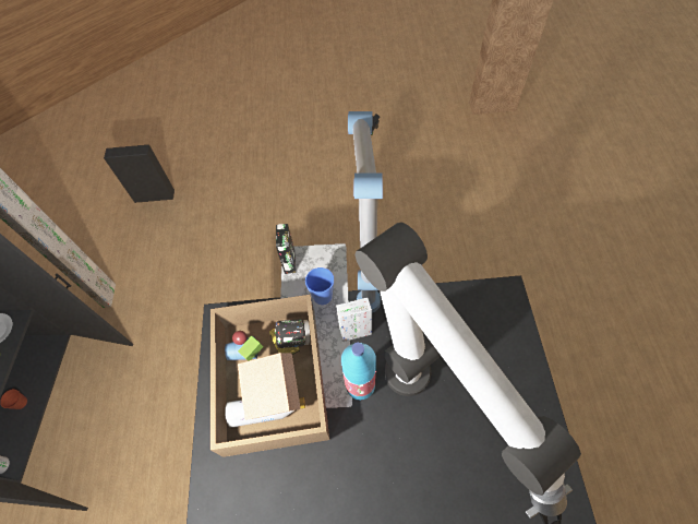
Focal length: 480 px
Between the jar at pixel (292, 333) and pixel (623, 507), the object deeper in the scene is pixel (623, 507).
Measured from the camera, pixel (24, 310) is 2.21 m away.
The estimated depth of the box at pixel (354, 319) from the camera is 1.36 m.
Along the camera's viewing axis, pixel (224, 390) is 1.39 m out.
